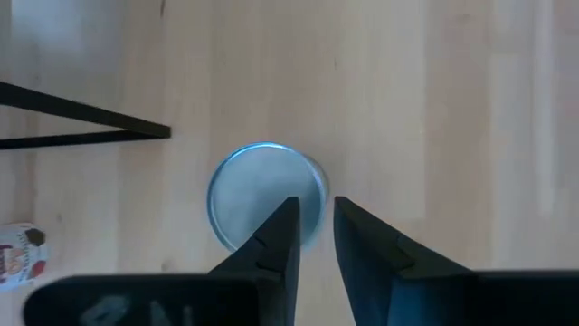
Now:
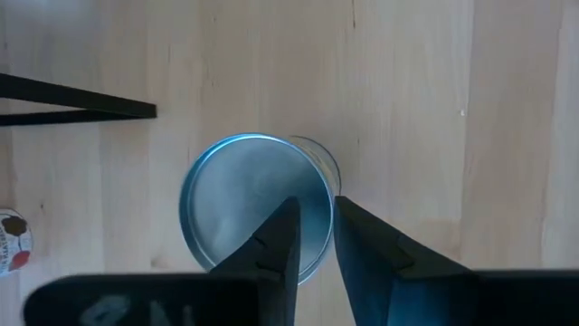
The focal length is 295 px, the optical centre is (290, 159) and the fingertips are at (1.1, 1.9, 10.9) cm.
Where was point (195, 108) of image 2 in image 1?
[205, 130]
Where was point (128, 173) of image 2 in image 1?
[144, 187]
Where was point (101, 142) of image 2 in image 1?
[120, 160]
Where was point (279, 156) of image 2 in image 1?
[284, 162]
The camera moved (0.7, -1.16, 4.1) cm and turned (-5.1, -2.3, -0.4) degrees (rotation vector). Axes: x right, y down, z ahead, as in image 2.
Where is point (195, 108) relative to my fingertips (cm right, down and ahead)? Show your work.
Same point in image 1: (205, 130)
Lens distortion: small
Corrected for the turn = (205, 130) rotated by (5.1, 2.3, 0.4) degrees = (217, 103)
Shift in x = 217 - 195 = 22 px
Pixels from centre = 217 - 290 = -73 px
Depth = (focal length * move right - pixels from centre * move ahead) / shift = (295 * 0.7 - (-73) * 4.1) / 22 = (206.5 - (-299.3)) / 22 = 505.8 / 22 = 23.0 cm
Right of the camera = (x - centre x) * depth / focal length = (195 - 290) * 23.0 / 295 = -7.4 cm
Down from the camera = (y - centre y) * depth / focal length = (108 - 159) * 23.0 / 295 = -4.0 cm
From the fingertips = (right, down, depth) - fingertips = (-7.4, -4.0, 23.0) - (1.1, 1.9, 10.9) = (-8.5, -5.9, 12.1) cm
Would closing now pinch that exact spot? no
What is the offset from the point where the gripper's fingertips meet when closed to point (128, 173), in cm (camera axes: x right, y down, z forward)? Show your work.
Same point in image 1: (144, 187)
Lens distortion: small
Corrected for the turn = (144, 187) rotated by (5.1, 2.3, 0.4) degrees = (159, 159)
Shift in x = 159 - 128 = 31 px
Pixels from centre = 159 - 290 = -131 px
Depth = (focal length * move right - pixels from centre * move ahead) / shift = (295 * 0.7 - (-131) * 4.1) / 31 = (206.5 - (-537.1)) / 31 = 743.6 / 31 = 24.0 cm
Right of the camera = (x - centre x) * depth / focal length = (128 - 290) * 24.0 / 295 = -13.2 cm
Down from the camera = (y - centre y) * depth / focal length = (173 - 159) * 24.0 / 295 = 1.1 cm
From the fingertips = (right, down, depth) - fingertips = (-13.2, 1.1, 24.0) - (1.1, 1.9, 10.9) = (-14.3, -0.8, 13.1) cm
Would closing now pinch that exact spot? no
